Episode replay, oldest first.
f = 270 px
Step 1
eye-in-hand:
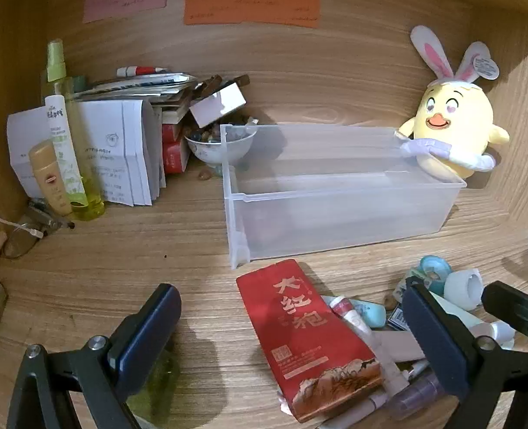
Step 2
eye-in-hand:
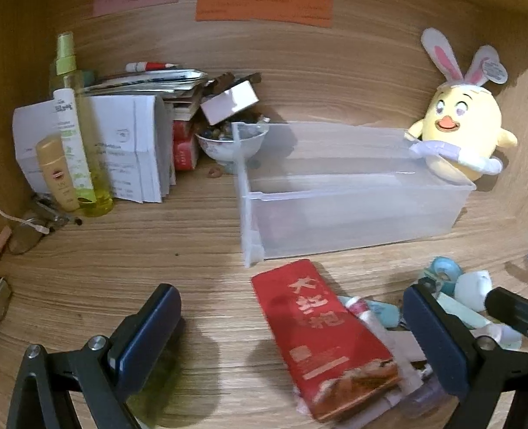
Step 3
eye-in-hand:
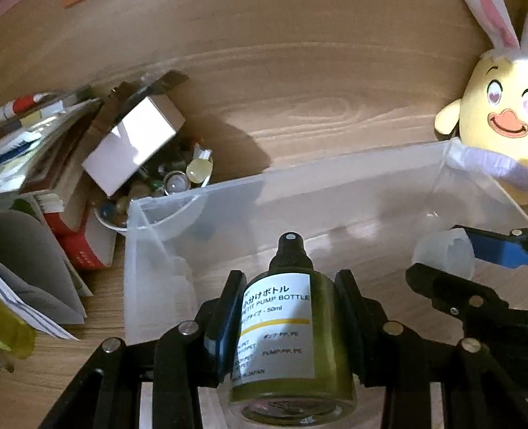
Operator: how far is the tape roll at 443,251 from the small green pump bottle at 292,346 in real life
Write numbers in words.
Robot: Eleven centimetres.
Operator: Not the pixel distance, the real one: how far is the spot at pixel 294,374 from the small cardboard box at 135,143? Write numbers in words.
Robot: Sixteen centimetres.
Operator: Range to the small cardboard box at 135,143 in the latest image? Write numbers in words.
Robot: Sixteen centimetres.
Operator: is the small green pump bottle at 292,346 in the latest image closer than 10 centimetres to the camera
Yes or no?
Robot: Yes.
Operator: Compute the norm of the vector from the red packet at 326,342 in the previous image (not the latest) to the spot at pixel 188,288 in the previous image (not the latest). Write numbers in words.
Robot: Twelve centimetres.
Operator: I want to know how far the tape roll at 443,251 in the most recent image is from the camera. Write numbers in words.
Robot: Twelve centimetres.
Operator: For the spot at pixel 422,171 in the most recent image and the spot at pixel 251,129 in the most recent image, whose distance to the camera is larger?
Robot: The spot at pixel 251,129 in the most recent image.
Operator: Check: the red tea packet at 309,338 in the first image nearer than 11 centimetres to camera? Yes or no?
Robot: No.
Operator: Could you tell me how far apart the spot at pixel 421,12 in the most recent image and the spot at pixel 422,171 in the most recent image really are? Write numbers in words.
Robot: Seventeen centimetres.
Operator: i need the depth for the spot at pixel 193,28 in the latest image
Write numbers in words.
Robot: Seventeen centimetres.
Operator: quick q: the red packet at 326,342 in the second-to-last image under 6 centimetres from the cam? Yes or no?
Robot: No.
